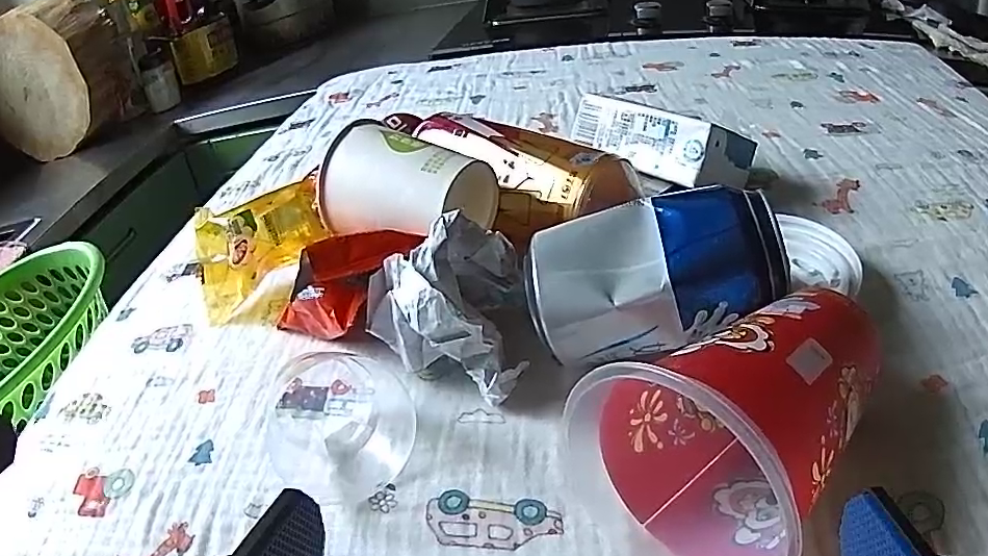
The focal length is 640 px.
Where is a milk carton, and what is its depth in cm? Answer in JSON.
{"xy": [663, 136], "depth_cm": 38.4}
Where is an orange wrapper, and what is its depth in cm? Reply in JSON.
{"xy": [333, 288], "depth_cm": 29.4}
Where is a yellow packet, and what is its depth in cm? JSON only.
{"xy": [256, 245], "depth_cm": 33.3}
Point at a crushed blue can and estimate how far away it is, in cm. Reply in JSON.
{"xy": [663, 273], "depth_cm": 26.6}
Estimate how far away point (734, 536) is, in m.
0.22
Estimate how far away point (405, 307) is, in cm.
26.2
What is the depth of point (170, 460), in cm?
28.1
